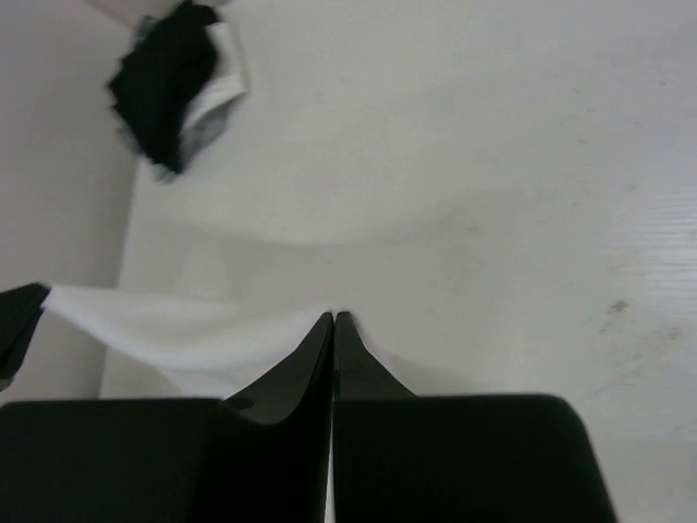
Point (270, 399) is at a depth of 3.1 inches.
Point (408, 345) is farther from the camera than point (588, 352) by 3.2 inches.
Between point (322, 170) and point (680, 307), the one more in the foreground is point (680, 307).
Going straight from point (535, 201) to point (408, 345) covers 6.0 inches.
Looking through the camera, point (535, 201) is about 12.5 inches away.
